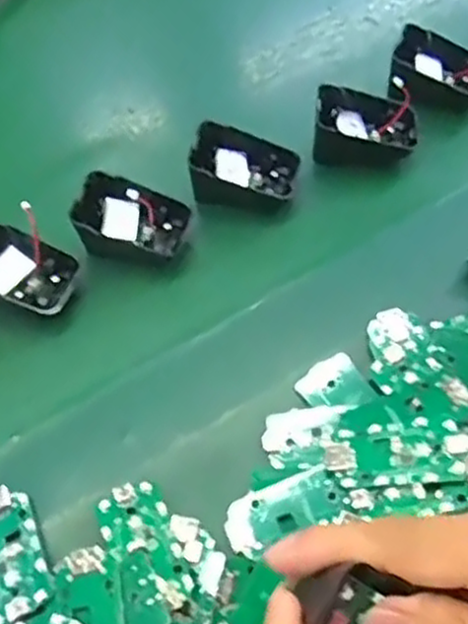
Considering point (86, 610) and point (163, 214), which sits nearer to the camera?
point (86, 610)

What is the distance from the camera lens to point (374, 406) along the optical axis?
0.380m

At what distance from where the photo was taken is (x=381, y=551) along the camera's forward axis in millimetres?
248

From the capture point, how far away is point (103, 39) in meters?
0.880

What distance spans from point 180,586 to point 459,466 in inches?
5.41

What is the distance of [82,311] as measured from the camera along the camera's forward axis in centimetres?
44.3

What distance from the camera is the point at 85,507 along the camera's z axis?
36.7 centimetres

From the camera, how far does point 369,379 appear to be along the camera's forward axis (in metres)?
0.392

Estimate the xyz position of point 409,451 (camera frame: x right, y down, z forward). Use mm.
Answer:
(83, 66, 358)

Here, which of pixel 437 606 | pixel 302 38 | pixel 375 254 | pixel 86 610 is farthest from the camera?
pixel 302 38

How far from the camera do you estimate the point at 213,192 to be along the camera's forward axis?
0.458m

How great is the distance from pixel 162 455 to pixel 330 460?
0.085 meters

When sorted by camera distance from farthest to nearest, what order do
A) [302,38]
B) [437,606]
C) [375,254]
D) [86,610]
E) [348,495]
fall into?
[302,38] → [375,254] → [348,495] → [86,610] → [437,606]

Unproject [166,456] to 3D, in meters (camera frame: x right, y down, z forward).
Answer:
(-0.035, 0.073, 0.379)

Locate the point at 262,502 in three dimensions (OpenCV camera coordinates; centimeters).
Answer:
(1.4, 9.0, 36.0)

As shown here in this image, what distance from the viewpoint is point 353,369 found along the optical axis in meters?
0.394

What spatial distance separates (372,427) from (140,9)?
66.2 centimetres

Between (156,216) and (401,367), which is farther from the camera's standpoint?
(156,216)

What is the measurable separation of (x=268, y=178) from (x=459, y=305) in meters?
0.143

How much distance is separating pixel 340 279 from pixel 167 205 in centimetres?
11.6

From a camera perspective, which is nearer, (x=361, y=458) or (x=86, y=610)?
(x=86, y=610)

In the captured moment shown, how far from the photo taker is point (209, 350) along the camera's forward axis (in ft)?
1.356

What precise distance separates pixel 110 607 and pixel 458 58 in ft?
1.369
